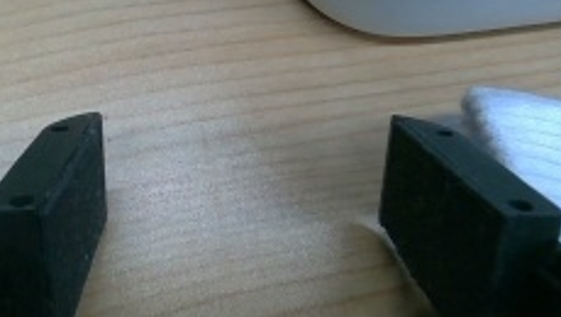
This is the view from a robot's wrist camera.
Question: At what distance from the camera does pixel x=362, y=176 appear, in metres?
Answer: 0.167

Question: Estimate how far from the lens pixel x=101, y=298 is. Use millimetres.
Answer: 131

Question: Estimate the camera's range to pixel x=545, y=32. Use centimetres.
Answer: 20.1

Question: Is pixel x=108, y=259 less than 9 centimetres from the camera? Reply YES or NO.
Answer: NO

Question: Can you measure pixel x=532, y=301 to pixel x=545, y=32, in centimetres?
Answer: 14.9

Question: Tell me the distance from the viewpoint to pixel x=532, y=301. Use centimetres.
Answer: 8.1

